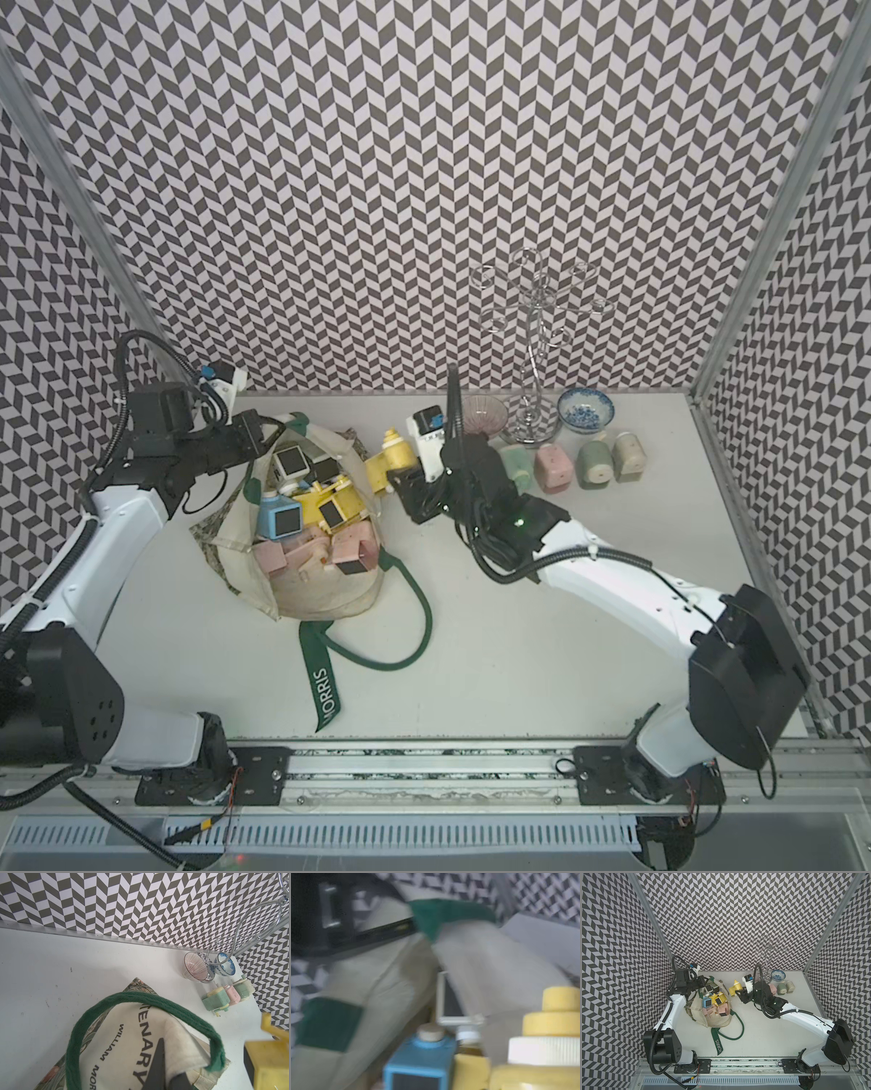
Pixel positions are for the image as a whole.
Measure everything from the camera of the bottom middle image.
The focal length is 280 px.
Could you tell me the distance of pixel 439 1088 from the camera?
0.896ft

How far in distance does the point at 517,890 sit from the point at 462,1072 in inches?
20.63

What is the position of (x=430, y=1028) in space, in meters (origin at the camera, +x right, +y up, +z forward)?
(-0.003, -0.047, 0.310)

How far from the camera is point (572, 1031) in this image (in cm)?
7.3

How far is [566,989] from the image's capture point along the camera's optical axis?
3.13 inches

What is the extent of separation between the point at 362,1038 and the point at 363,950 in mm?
77

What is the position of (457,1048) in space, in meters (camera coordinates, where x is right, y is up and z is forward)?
(0.024, -0.068, 0.306)

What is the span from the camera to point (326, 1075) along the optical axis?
28.1cm

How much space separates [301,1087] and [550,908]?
0.57 m

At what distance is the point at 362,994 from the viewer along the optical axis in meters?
0.27

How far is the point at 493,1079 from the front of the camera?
3.09 inches

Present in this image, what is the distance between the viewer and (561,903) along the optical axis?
1.958 ft

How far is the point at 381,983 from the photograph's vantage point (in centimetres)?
27.1
